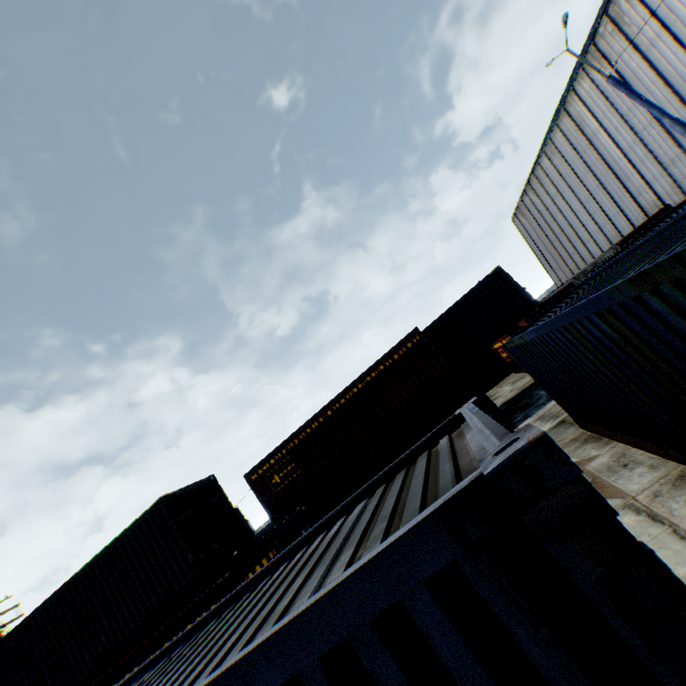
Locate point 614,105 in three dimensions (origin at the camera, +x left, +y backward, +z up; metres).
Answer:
(-14.46, -18.25, 12.63)

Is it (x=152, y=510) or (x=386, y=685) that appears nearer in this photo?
(x=386, y=685)

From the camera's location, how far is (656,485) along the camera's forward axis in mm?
5477

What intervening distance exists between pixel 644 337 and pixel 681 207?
7.09 metres

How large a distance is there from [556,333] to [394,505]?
15.9 ft

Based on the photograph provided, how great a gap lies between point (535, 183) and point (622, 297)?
1249 inches

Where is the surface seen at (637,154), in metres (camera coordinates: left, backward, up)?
(-15.88, -18.52, 10.15)

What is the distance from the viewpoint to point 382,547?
1.50m

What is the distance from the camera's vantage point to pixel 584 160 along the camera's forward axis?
881 inches

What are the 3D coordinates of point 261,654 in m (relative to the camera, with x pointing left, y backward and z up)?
(0.38, -1.58, -1.43)

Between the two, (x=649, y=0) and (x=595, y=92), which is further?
(x=595, y=92)

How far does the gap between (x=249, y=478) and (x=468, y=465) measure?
60.8 ft

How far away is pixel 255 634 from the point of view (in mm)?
2328

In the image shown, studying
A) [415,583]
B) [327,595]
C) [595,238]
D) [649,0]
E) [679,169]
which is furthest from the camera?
[595,238]

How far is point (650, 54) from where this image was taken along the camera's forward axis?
15281mm

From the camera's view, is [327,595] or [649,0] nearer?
[327,595]

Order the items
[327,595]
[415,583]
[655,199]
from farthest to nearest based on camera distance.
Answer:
[655,199] → [327,595] → [415,583]

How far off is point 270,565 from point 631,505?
5.65m

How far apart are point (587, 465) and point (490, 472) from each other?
8.01 m

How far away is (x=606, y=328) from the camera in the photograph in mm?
4398

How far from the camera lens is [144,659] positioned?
357 inches

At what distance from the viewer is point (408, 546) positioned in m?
1.45

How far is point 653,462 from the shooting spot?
6004 mm
